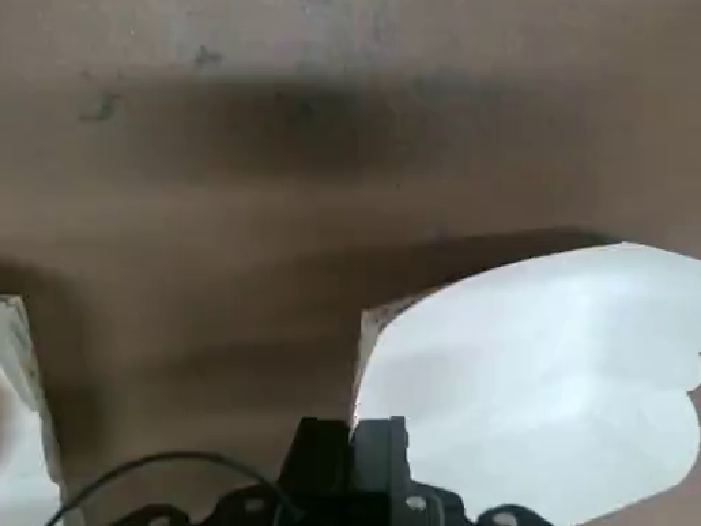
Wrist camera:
In this picture, how far from the camera is the snack box located at <561, 368>?
A: 134.9 cm B: 21.0 cm C: 72.5 cm D: 39.0 cm
-> B
Compared with the spot at pixel <696, 504>, is the spot at pixel <267, 305> closer to the camera?
A: No B: Yes
-> B
please estimate depth for the spot at pixel <259, 299>
A: 38.2 cm B: 76.2 cm C: 152.1 cm D: 19.1 cm
-> D
How far off is the spot at pixel <689, 248> from whoever took this picture?
A: 37.2 cm B: 66.5 cm C: 20.8 cm
-> C
So how far away from us is the spot at pixel <59, 57> in this picture?
A: 31.9 cm B: 15.8 cm
-> B
Can you measure the spot at pixel <267, 305> to the spot at pixel <259, 299>?
-> 0.4 cm
